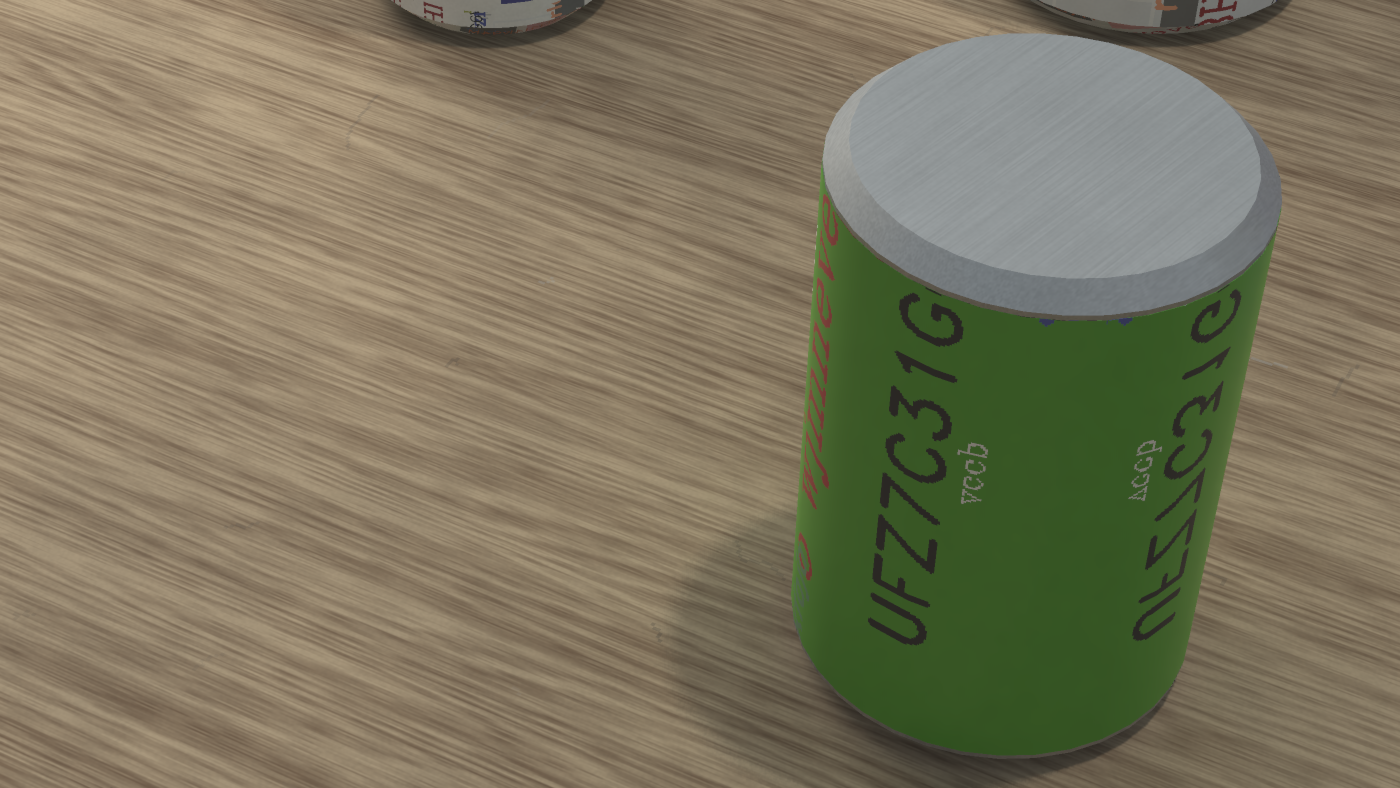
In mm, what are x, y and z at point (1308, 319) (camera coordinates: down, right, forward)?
(-16, 130, 573)

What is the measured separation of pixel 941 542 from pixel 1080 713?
4.9cm

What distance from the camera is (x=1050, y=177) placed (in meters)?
0.42

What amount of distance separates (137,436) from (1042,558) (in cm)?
19.5

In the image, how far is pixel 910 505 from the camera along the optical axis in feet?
1.45

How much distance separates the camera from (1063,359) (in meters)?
0.41

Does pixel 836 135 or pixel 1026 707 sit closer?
pixel 836 135

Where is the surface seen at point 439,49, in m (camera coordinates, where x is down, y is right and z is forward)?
(-0.082, -0.062, 0.640)

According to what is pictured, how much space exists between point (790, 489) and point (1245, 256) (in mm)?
137

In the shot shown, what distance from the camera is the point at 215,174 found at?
0.60 meters

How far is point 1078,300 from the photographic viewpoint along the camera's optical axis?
0.41 meters

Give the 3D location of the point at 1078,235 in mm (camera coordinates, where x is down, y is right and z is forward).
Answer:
(-24, 58, 414)

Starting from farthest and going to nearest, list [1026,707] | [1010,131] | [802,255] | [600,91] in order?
[600,91] → [802,255] → [1026,707] → [1010,131]

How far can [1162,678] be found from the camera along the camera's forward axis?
479mm

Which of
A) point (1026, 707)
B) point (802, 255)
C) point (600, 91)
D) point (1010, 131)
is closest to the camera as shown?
point (1010, 131)

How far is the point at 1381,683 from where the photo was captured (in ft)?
1.62

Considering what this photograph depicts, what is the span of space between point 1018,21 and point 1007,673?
0.795 ft

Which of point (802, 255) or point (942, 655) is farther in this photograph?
point (802, 255)

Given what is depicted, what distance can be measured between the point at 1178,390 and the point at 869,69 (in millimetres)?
232

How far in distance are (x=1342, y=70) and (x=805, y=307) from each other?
16.1 cm

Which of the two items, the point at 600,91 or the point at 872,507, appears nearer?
the point at 872,507

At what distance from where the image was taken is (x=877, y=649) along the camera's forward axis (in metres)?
0.47

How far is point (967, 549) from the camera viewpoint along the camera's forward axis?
441 mm
